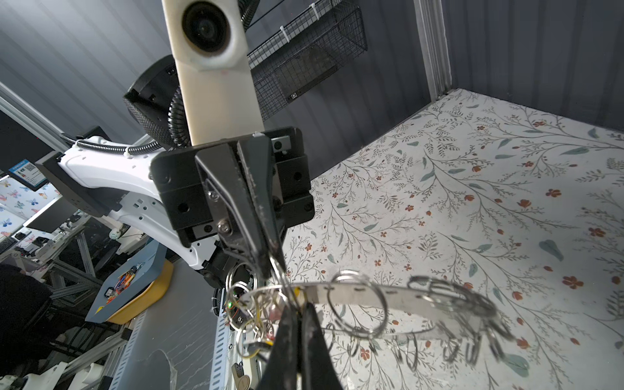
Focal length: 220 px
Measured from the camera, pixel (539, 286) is 29.4 cm away.
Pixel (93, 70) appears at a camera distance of 54.4 cm.
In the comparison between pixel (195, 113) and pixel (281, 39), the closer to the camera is pixel (195, 113).
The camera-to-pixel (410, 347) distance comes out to 32.1 cm.
